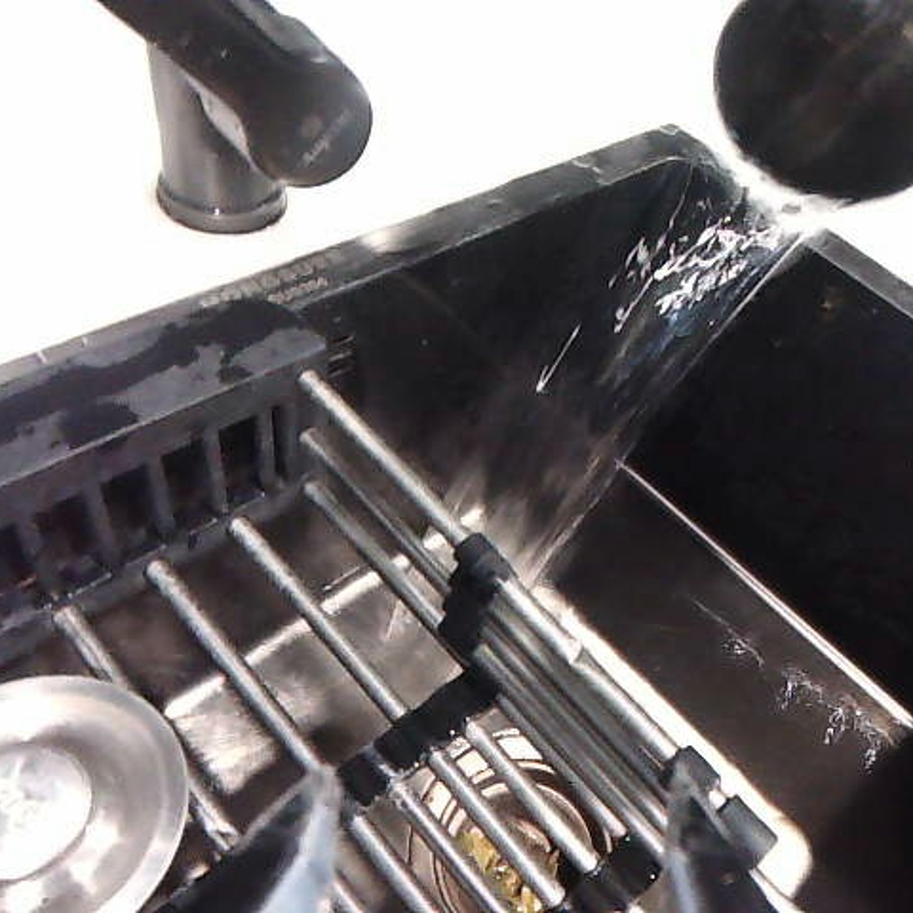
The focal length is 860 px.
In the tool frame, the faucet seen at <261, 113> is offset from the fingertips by 3.4 inches left, 1.8 inches up and 8.0 inches forward.
